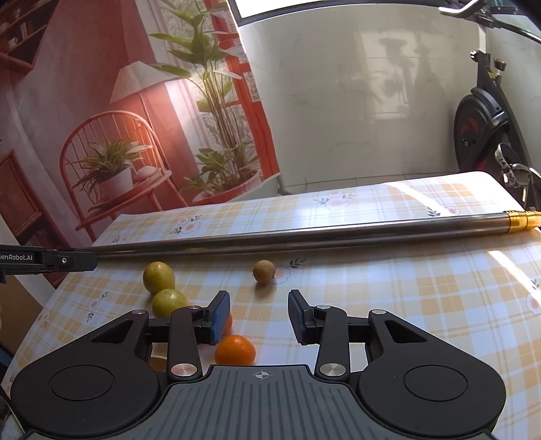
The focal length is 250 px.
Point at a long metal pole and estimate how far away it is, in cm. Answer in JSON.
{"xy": [438, 228], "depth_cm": 25.2}
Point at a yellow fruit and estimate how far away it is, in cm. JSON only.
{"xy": [158, 277], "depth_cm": 31.8}
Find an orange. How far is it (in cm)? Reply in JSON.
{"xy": [235, 350], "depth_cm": 21.0}
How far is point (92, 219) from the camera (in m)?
0.857
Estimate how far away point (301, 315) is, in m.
0.103
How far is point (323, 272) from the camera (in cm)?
29.1
